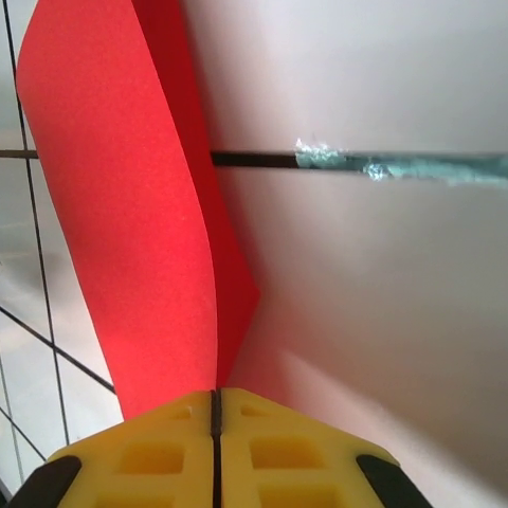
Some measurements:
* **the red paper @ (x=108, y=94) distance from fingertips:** 90 millimeters
